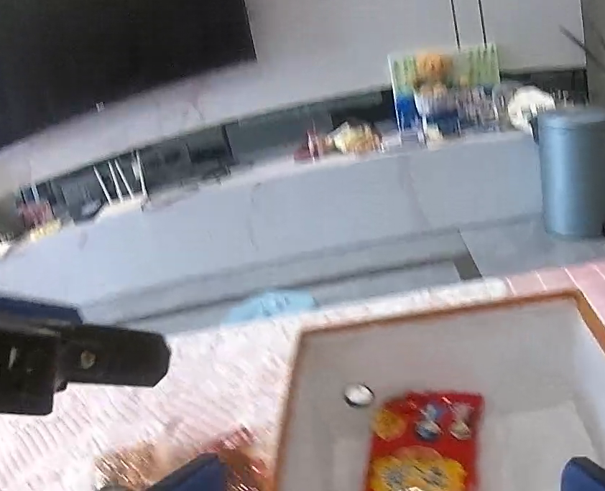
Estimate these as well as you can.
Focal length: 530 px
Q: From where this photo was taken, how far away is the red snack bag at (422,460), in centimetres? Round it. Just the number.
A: 36
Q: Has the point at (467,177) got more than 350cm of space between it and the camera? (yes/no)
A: No.
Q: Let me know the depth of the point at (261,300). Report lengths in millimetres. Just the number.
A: 1324
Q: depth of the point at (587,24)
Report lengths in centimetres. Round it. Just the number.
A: 172
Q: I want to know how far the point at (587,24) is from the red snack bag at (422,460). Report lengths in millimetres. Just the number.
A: 1951
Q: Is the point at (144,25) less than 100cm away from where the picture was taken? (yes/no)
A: No.
